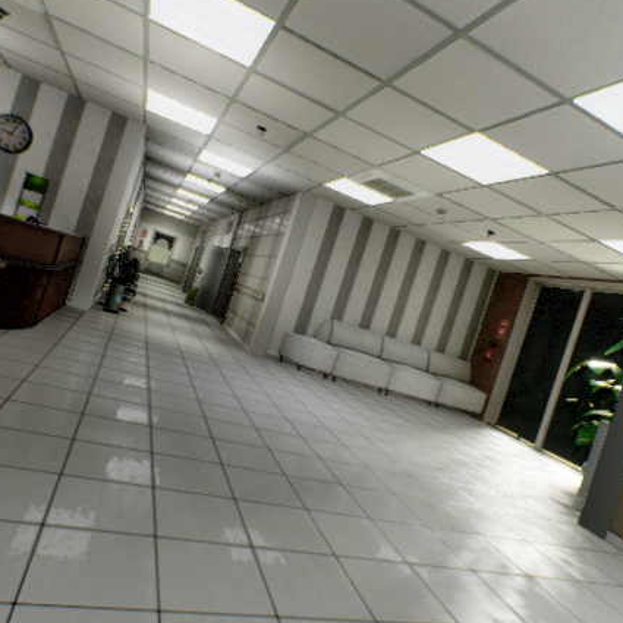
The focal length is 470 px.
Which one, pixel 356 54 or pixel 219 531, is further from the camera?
pixel 356 54

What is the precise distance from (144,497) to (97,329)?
15.5 ft

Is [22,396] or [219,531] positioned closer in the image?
[219,531]

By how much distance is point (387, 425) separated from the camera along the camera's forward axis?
21.4ft

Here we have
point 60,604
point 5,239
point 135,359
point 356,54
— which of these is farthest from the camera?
point 135,359

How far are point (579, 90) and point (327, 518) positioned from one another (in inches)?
133

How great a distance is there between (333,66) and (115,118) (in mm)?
5238

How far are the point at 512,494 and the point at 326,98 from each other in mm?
4593

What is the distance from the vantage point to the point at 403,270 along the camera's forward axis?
9.97 m

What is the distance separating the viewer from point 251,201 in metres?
12.1

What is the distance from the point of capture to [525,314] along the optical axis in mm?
9846

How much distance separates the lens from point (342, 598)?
2.28 metres

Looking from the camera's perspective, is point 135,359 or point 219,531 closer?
point 219,531

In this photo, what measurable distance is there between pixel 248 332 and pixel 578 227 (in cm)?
623

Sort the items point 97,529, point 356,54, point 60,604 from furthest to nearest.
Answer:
1. point 356,54
2. point 97,529
3. point 60,604

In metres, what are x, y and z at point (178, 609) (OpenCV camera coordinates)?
(-0.53, 1.18, 1.87)

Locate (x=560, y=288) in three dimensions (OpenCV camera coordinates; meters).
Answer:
(4.97, -0.47, 9.32)

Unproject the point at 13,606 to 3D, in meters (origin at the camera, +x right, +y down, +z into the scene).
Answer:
(-1.03, 1.02, 1.64)

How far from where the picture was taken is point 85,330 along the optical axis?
641cm

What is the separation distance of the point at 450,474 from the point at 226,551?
341 cm

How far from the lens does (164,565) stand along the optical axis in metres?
2.11

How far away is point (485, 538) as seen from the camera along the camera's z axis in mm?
3609

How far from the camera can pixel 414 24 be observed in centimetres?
311
